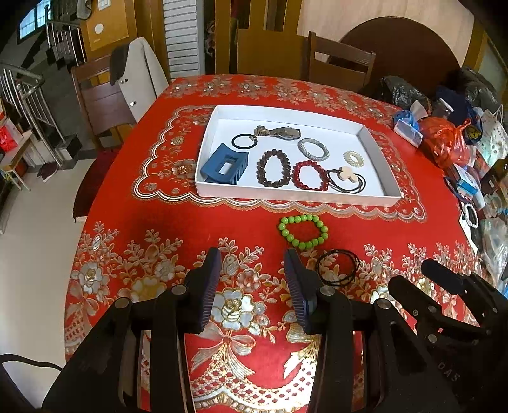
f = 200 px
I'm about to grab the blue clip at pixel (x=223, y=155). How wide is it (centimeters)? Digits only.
5.4
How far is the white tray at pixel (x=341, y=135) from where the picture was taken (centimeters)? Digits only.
38.2
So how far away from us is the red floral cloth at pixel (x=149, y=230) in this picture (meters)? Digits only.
0.240
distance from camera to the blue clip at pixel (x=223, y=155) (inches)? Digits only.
11.0
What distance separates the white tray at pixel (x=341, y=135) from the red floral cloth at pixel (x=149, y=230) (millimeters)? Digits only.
415
